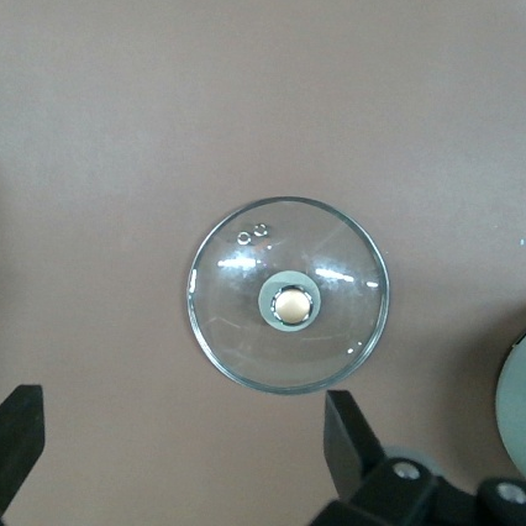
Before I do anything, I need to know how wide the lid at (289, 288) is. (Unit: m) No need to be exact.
0.24 meters
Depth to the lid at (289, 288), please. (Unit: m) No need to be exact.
0.53 meters
